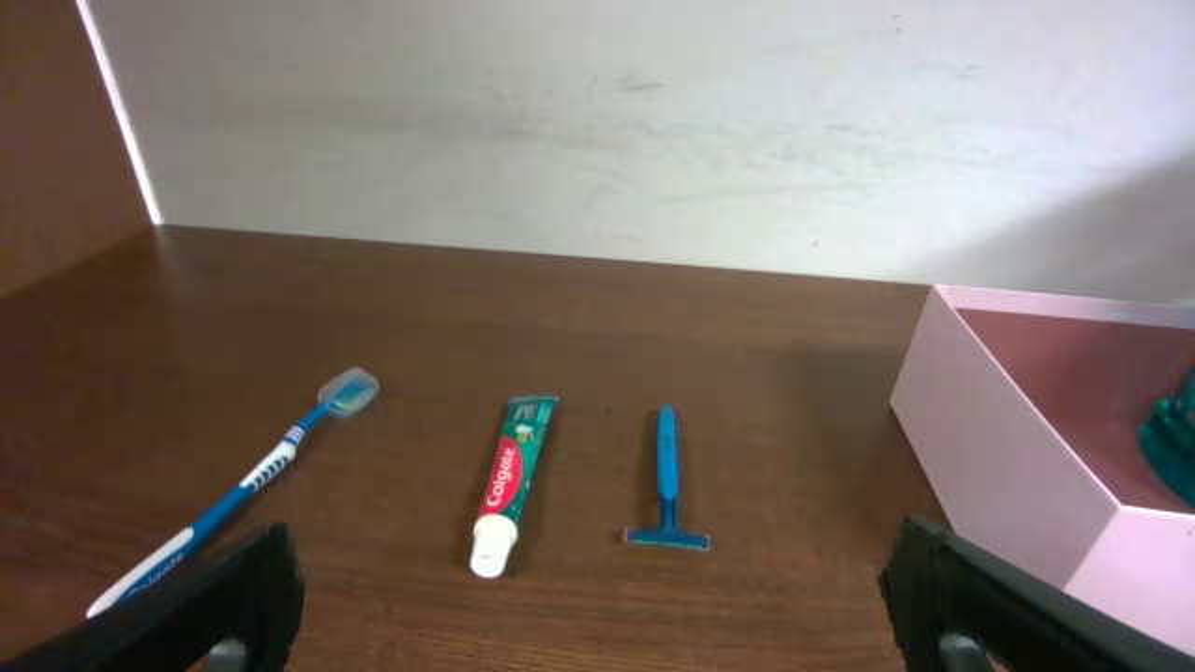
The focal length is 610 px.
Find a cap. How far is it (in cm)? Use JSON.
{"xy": [495, 532], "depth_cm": 28.6}
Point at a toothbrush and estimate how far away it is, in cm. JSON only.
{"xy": [350, 391], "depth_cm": 39.1}
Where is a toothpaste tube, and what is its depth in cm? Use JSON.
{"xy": [529, 409], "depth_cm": 38.0}
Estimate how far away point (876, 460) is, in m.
0.376
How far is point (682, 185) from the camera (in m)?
0.584
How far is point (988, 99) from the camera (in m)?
0.518
